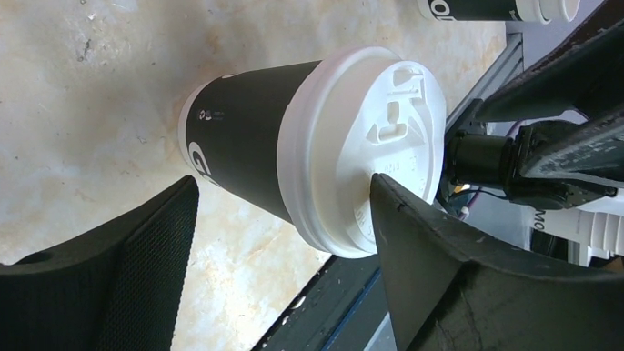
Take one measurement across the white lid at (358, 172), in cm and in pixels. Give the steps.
Physical size ~ 8.2 cm
Opposite edges: (352, 258), (367, 47)
Size in pixels = sqrt((367 - 352)**2 + (258 - 47)**2) = 212 px
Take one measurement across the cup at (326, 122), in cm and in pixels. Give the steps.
Physical size ~ 7.9 cm
Opposite edges: (270, 212), (375, 46)
Size in pixels = sqrt((375 - 270)**2 + (212 - 46)**2) = 196 px
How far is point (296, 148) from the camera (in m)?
0.14
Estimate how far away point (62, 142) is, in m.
0.18
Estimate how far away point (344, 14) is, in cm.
31.7
